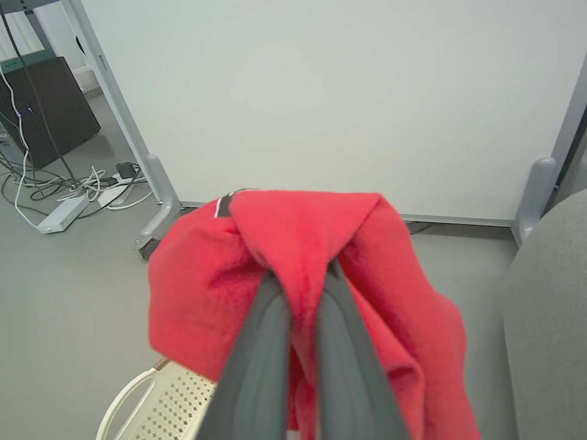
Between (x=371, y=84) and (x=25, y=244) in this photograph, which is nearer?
(x=371, y=84)

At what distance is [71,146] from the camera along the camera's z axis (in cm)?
175.9

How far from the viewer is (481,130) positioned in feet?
1.805

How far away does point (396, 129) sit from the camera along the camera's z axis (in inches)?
23.70

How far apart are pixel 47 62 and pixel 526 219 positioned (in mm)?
2260

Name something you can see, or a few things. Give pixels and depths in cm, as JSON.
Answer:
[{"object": "black box", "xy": [40, 104], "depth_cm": 154.4}, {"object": "jersey", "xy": [296, 232], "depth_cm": 7.4}, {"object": "basket", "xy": [161, 397], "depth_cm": 44.6}]

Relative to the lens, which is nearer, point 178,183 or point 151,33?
point 151,33

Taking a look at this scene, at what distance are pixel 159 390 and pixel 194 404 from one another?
0.295 feet

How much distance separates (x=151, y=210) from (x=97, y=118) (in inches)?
58.24

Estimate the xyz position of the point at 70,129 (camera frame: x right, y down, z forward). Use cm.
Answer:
(-130.3, -52.7, 174.7)

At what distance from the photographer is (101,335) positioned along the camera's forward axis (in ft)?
2.268

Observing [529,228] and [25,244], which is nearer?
[529,228]

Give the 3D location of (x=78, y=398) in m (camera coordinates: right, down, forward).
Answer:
(-0.422, 0.350, 0.580)

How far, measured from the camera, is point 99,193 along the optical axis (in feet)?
4.069

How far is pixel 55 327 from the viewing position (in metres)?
0.731

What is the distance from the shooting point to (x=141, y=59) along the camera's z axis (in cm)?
67.6

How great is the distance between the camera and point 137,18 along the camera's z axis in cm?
61.8

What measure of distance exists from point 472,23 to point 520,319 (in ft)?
1.498
